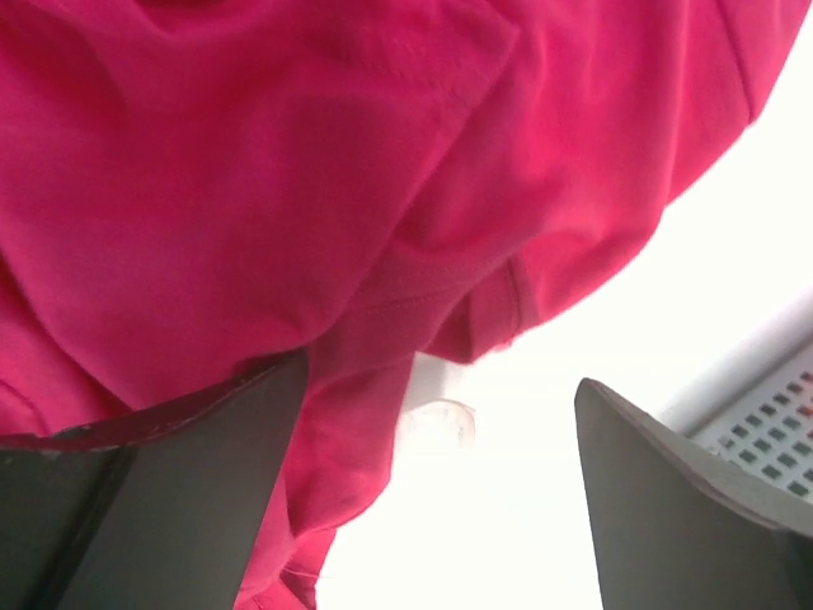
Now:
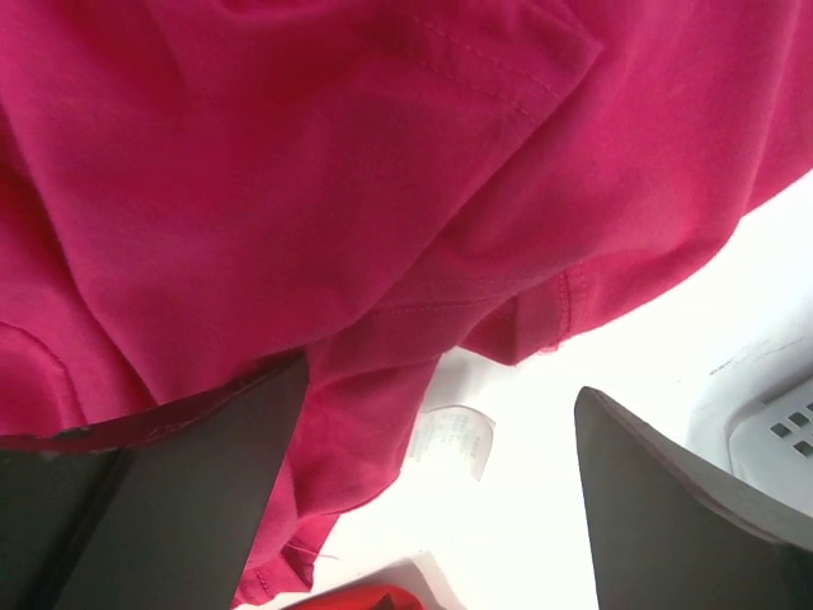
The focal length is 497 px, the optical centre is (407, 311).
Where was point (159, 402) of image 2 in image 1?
hidden
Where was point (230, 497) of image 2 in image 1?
on the gripper
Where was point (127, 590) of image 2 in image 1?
on the gripper
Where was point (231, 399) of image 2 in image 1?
on the gripper
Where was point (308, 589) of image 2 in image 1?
out of view
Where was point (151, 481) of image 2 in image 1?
on the gripper
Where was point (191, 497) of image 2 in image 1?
on the gripper
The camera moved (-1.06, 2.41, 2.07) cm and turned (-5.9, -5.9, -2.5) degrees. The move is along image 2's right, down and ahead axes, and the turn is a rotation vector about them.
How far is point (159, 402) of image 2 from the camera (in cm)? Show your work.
Same point in image 1: hidden, so can't triangulate
Estimated depth: about 12.2 cm
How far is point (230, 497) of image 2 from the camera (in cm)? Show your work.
Same point in image 1: it moves with the camera, so can't triangulate
Estimated depth: about 9.8 cm
